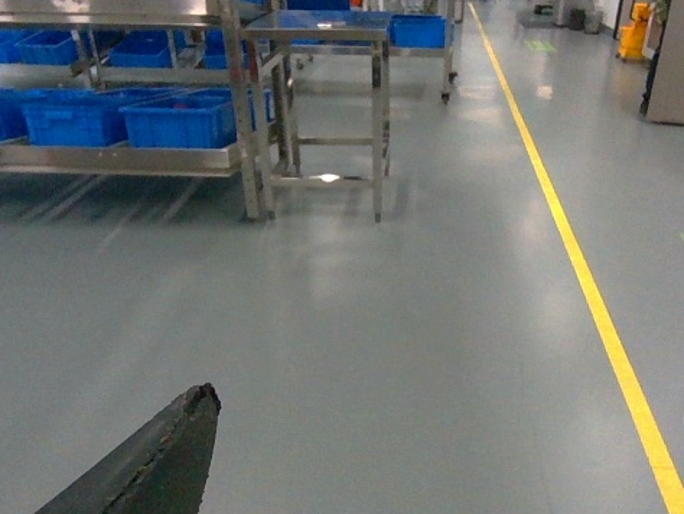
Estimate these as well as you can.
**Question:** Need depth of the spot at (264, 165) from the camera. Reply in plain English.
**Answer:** The spot at (264, 165) appears at a camera distance of 2469 mm.

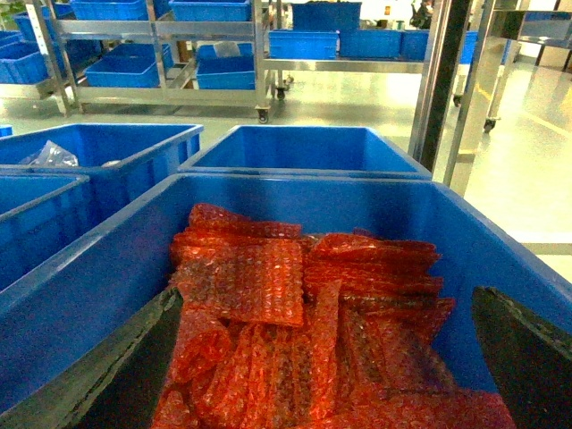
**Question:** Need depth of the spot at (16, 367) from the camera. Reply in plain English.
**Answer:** The spot at (16, 367) appears at a camera distance of 200 mm.

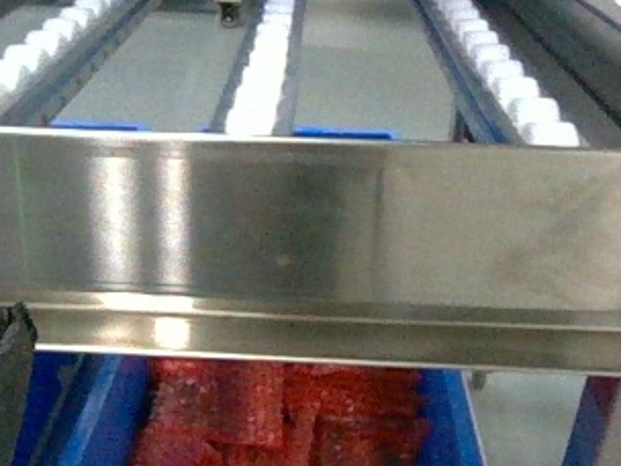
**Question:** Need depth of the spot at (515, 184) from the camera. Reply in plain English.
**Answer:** The spot at (515, 184) appears at a camera distance of 297 mm.

